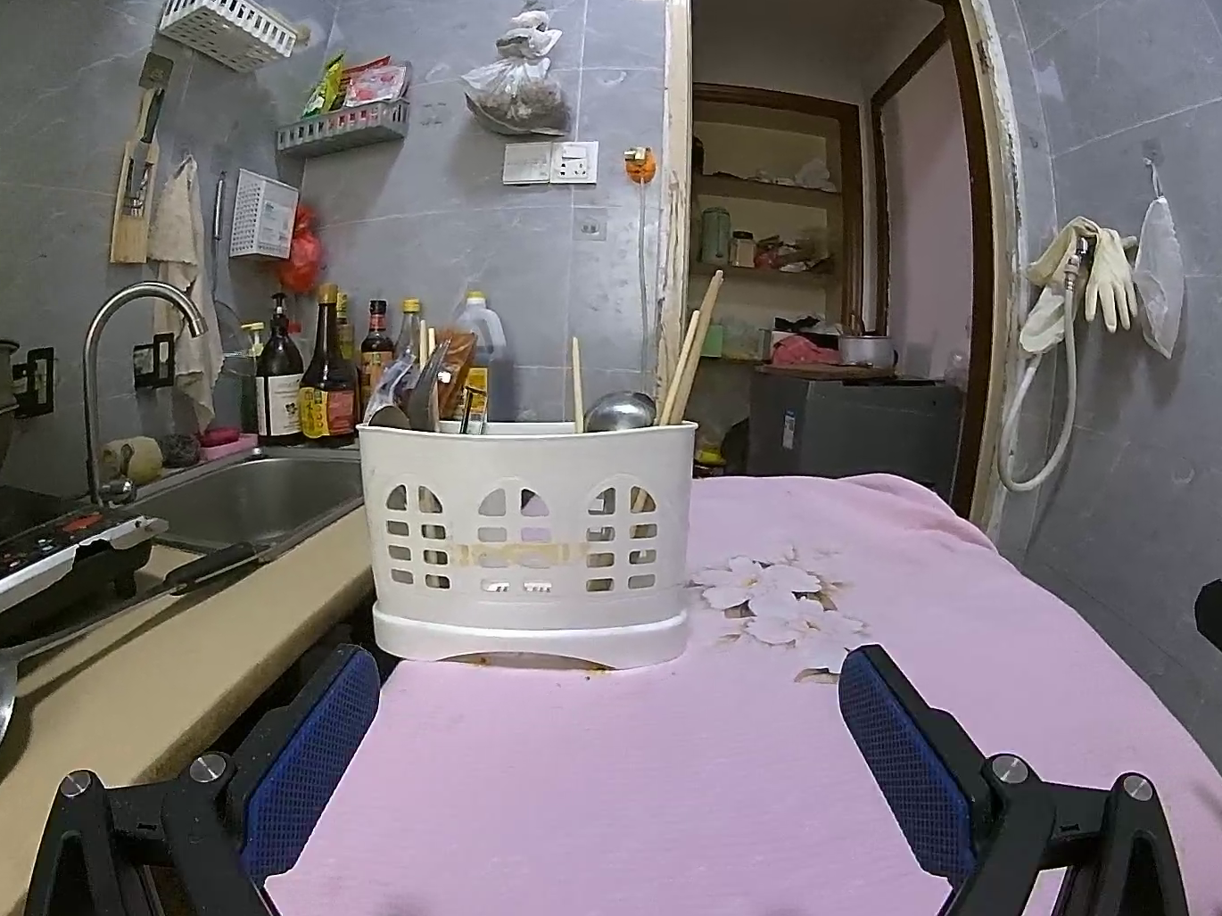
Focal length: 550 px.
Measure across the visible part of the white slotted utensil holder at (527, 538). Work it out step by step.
True span ~ 17.8 cm
Edges: (368, 527), (689, 536)
Span in pixels = sqrt((689 - 368)**2 + (536 - 527)**2) = 321 px
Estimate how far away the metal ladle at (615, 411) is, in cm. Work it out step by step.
True span ~ 4.3 cm
Edges: (586, 414), (656, 407)
Span in pixels = sqrt((656 - 586)**2 + (414 - 407)**2) = 70 px
Distance = focal length * true span / span in pixels = 550 * 4.3 / 70 = 33.8 cm
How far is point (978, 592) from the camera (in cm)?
36.8
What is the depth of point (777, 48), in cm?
168.8
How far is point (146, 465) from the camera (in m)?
0.56
